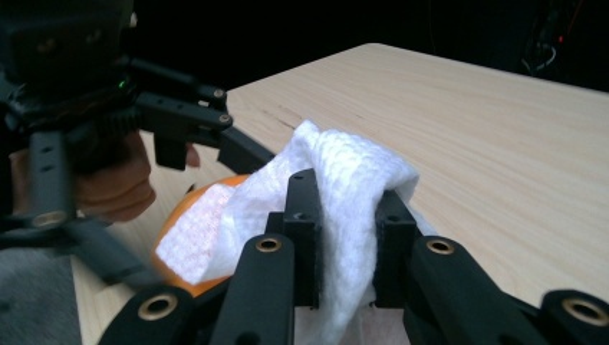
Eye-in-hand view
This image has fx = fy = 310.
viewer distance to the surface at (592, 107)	0.377 m
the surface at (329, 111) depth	0.433 m
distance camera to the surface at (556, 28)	1.390 m
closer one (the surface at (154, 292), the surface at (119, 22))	the surface at (154, 292)
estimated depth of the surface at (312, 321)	0.082 m
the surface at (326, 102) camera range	0.456 m
